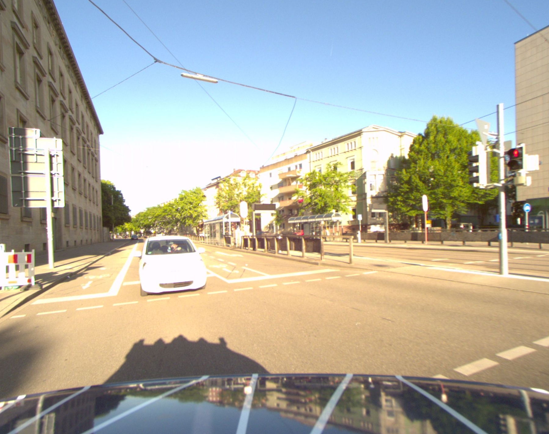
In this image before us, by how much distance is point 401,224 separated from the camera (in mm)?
45723

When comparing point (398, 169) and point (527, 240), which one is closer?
point (527, 240)

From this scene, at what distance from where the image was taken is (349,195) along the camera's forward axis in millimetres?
45664

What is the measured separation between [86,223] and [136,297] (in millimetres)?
33398

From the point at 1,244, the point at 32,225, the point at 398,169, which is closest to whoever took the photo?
the point at 1,244

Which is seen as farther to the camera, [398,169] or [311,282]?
[398,169]

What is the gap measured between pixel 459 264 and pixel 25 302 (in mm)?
14377

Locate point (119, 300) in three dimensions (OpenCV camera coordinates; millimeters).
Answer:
(-4061, 2161, 6888)

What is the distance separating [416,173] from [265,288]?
33.4 meters

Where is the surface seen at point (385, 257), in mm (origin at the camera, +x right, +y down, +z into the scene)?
(5719, 2130, 14815)

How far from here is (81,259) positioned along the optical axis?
57.9ft

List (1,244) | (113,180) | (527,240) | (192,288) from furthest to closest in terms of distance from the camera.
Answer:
(113,180) > (527,240) > (1,244) > (192,288)

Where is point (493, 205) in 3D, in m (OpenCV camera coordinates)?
(45.03, -2.18, 61.39)

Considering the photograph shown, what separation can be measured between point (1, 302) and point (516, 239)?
22.5m

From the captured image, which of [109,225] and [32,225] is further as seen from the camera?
[109,225]

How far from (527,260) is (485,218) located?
6450 centimetres

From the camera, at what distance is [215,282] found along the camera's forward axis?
8.83 meters

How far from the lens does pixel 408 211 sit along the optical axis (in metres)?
37.1

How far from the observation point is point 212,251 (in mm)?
21084

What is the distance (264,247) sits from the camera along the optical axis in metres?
17.0

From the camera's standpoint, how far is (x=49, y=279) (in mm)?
9541

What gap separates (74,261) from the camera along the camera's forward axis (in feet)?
54.3

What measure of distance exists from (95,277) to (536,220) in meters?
38.5
